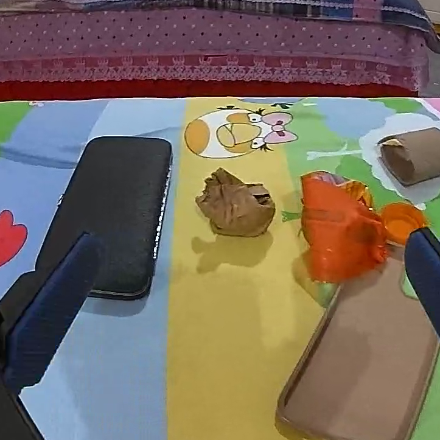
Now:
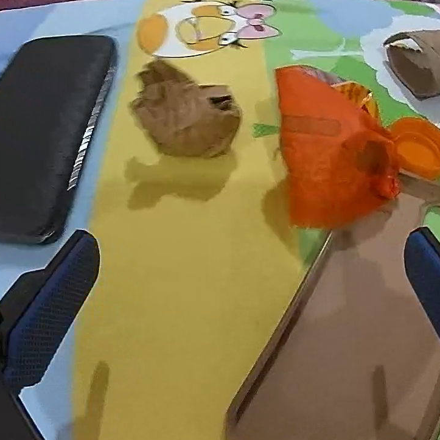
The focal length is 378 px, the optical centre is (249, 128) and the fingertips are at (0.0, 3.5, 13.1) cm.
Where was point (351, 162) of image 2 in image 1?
[352, 238]
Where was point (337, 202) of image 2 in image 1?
[344, 264]
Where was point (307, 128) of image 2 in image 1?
[321, 217]
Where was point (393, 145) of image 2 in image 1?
[382, 225]
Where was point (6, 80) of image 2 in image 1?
[82, 171]
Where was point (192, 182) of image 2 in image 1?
[240, 254]
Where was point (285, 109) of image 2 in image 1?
[306, 204]
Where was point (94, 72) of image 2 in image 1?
[158, 170]
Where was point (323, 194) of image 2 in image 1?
[334, 260]
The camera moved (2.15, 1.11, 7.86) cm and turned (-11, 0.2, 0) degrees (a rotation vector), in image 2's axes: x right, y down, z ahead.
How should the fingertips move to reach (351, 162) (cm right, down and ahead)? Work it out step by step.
In image 1: (352, 238)
Lens distortion: small
Corrected for the turn = (352, 238) rotated by (11, -0.2, 0) degrees = (347, 163)
Shift in x = 347 - 351 = -4 px, too small to triangulate
Depth by eye ≈ 15.5 cm
Right of the camera = (x - centre x) · depth / focal length = (351 - 249) · 15.5 / 378 = 4.2 cm
Down from the camera = (y - centre y) · depth / focal length = (162 - 128) · 15.5 / 378 = 1.4 cm
Offset = (right, down, depth) - fingertips = (4.2, 1.4, 15.5) - (0.0, 3.5, 13.1) = (4.2, -2.1, 2.4) cm
Between the fingers? no
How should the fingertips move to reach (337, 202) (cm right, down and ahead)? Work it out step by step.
In image 1: (344, 264)
Lens distortion: too large to triangulate
Depth by eye ≈ 15.5 cm
Right of the camera = (x - centre x) · depth / focal length = (337 - 249) · 15.5 / 378 = 3.6 cm
Down from the camera = (y - centre y) · depth / focal length = (202 - 128) · 15.5 / 378 = 3.0 cm
Offset = (right, down, depth) - fingertips = (3.6, 3.0, 15.5) - (0.0, 3.5, 13.1) = (3.6, -0.5, 2.4) cm
Between the fingers? no
